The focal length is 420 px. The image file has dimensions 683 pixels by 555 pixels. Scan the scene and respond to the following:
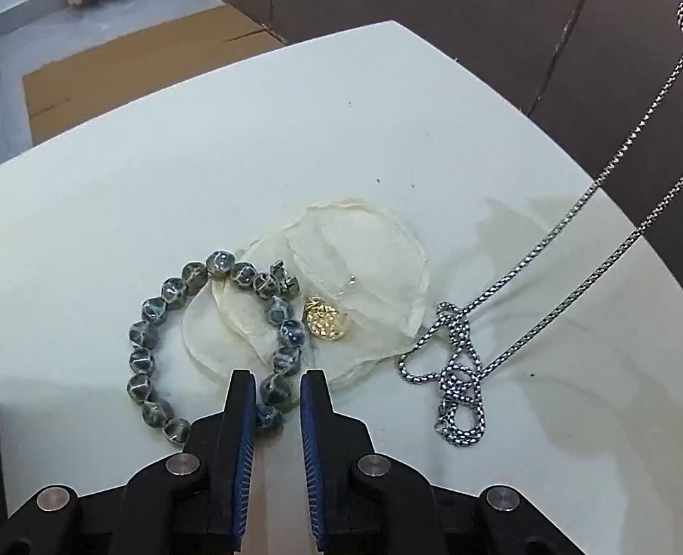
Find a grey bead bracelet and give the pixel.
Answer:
[162,339]

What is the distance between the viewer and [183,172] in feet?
0.573

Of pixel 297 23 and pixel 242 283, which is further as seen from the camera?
pixel 297 23

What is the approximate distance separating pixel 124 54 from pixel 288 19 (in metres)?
0.463

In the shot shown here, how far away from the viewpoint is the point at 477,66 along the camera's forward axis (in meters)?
0.610

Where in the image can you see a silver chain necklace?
(457,380)

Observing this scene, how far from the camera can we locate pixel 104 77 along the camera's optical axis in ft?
2.872

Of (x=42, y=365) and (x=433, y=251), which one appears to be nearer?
(x=42, y=365)

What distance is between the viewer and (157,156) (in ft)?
0.583

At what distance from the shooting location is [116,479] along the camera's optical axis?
11.1 cm

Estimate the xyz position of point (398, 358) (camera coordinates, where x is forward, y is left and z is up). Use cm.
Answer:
(14.8, -2.1, -2.9)

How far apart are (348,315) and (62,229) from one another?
126 mm

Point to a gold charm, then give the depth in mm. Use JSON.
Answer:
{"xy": [325, 322], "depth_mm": 147}

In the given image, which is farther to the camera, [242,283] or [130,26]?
[130,26]

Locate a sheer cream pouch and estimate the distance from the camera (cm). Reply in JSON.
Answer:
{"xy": [354, 270], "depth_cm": 16.0}

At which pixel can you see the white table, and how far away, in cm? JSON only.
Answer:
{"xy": [31, 243], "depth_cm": 14.5}

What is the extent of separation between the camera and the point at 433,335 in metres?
0.154

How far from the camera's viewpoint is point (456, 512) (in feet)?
0.227

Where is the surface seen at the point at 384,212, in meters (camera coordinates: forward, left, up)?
(0.178, -0.019, 0.027)

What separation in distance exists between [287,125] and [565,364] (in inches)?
6.59

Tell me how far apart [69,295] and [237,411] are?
94mm

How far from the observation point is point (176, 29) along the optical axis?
101.6cm
